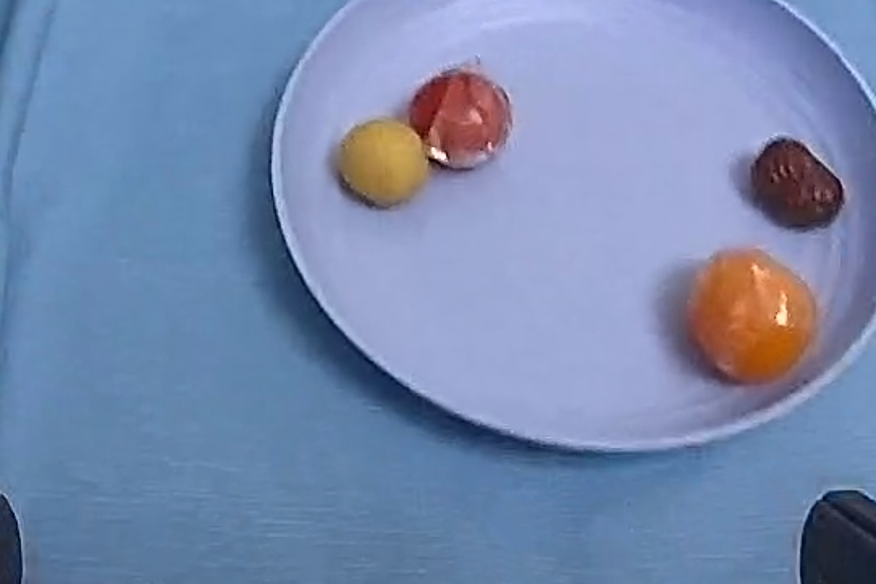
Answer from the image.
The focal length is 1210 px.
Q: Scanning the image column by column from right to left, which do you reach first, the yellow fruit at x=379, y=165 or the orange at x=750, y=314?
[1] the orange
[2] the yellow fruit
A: 1
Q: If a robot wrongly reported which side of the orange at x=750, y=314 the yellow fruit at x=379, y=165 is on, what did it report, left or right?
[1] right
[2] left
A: 1
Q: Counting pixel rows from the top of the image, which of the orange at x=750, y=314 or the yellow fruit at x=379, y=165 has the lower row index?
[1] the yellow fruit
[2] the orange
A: 1
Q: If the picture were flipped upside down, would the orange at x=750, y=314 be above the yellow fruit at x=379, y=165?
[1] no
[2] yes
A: 2
